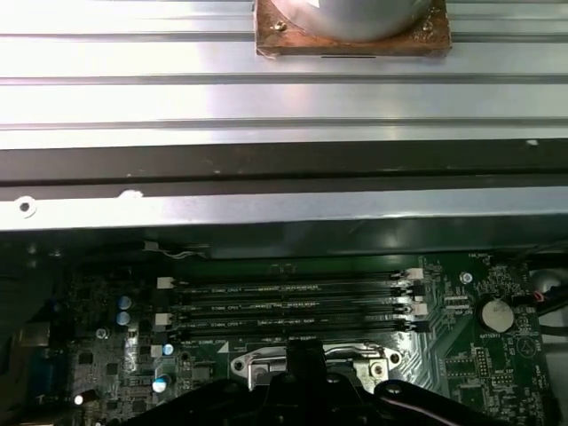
Question: So how far away from us is the spot at x=524, y=394 in this picture in meters? Return JSON.
Answer: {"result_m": 0.211}

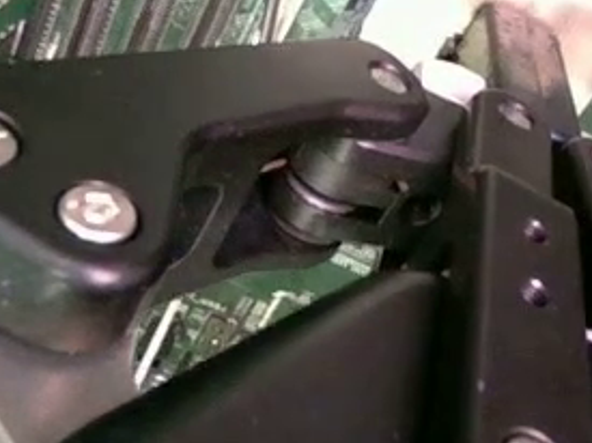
Question: So how far away from us is the spot at x=575, y=272 in this picture in meters? Return JSON.
Answer: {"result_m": 0.087}

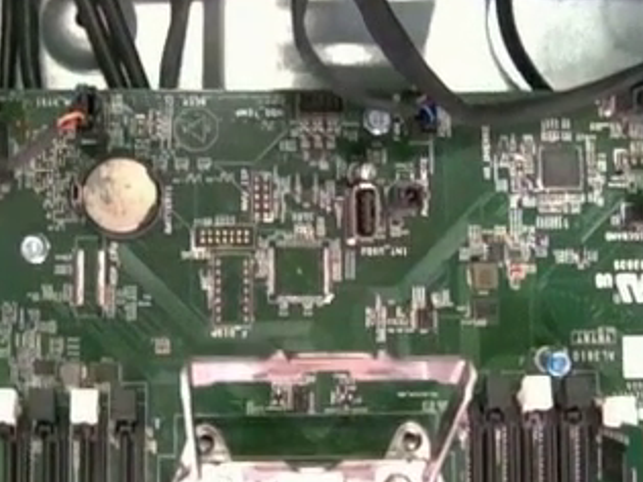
Question: So how far away from us is the spot at x=270, y=188 in this picture in meters? Return JSON.
Answer: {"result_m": 0.224}

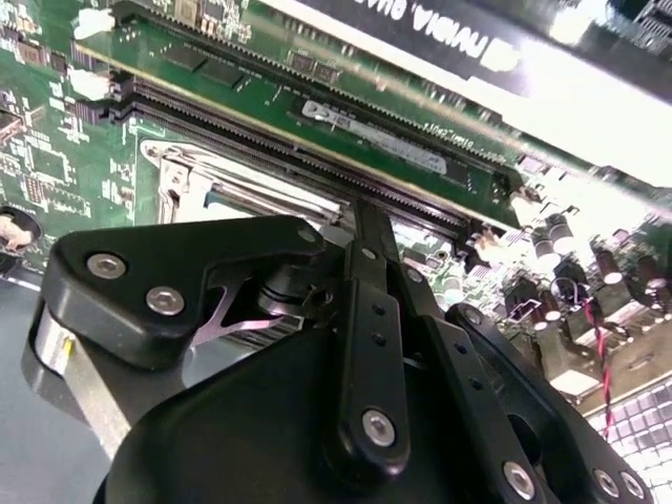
Question: So how far away from us is the spot at x=611, y=316 in this picture in meters? Return JSON.
Answer: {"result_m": 0.164}

